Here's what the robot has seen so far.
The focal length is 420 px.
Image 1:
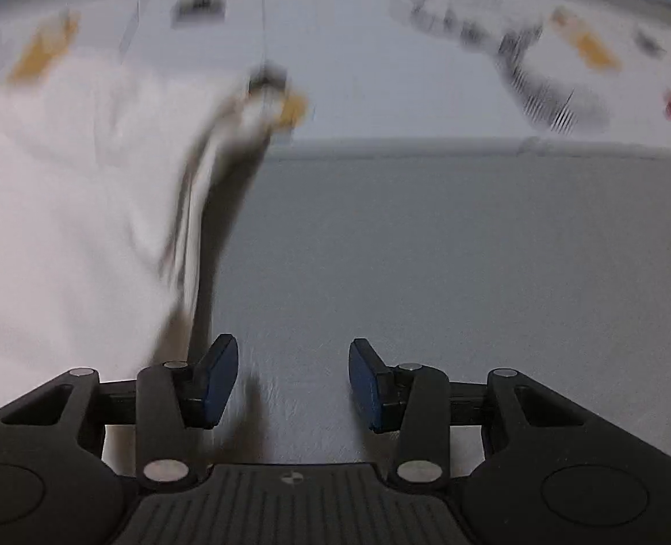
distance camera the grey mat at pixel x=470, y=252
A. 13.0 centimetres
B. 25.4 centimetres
B
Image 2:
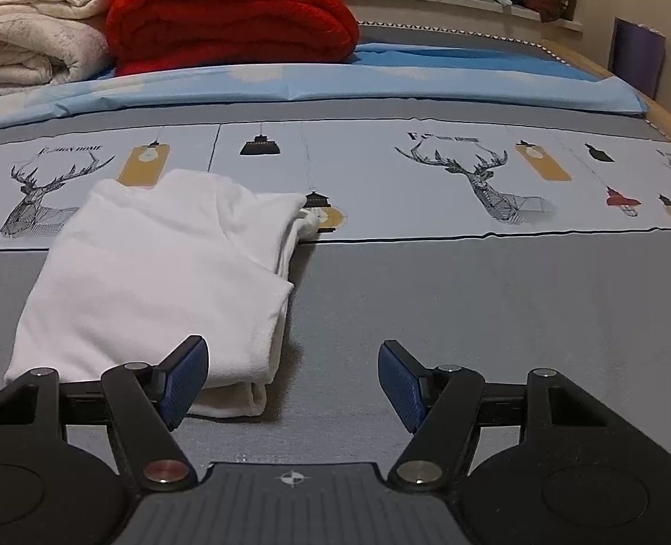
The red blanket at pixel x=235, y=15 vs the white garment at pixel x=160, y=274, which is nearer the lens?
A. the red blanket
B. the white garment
B
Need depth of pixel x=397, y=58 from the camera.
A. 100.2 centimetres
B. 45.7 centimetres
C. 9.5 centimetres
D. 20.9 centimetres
A
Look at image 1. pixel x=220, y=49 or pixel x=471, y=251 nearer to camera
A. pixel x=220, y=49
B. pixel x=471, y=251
B
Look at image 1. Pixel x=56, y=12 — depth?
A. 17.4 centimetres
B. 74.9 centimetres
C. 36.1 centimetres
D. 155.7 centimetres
C
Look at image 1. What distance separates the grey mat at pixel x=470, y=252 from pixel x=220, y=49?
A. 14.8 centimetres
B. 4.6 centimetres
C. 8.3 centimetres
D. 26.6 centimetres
D
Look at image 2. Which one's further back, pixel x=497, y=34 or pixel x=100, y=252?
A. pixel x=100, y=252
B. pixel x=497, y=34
B
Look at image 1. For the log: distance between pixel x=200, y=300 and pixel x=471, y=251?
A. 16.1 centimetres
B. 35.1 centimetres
A
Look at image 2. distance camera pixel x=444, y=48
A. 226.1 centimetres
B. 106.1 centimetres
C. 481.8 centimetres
B
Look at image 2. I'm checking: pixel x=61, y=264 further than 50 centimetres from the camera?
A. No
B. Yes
A
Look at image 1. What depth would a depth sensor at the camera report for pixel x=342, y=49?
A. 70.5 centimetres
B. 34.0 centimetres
B
